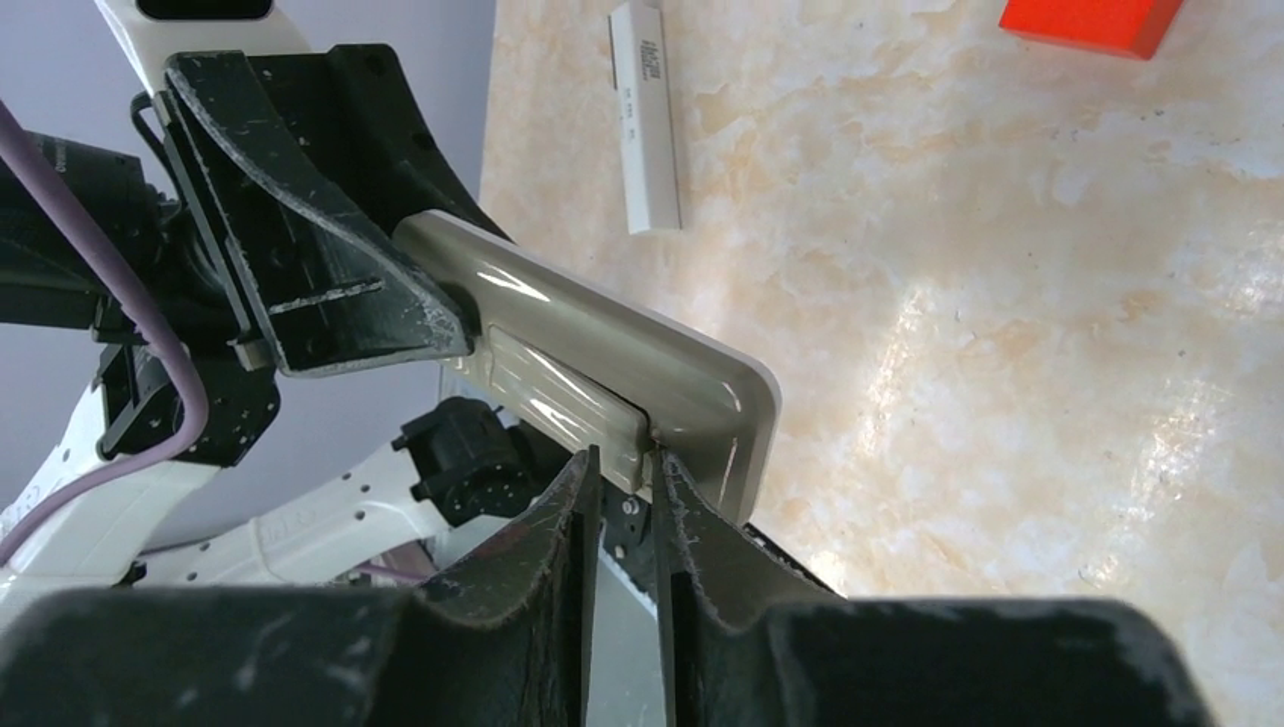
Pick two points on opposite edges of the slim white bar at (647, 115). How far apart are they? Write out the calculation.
Physical span ≈ 3.5 cm
Edges: (619, 118), (670, 113)
Span in pixels = √((670 − 619)² + (118 − 113)²) = 51 px
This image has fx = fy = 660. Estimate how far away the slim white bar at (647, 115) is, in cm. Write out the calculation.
Distance from the camera = focal length × physical span ÷ span in pixels = 660 × 3.5 ÷ 51 = 45.3 cm
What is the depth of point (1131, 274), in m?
0.256
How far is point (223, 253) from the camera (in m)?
0.210
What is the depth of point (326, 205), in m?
0.186
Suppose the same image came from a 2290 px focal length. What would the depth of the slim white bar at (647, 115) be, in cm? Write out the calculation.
Distance from the camera = focal length × physical span ÷ span in pixels = 2290 × 3.5 ÷ 51 = 157.2 cm
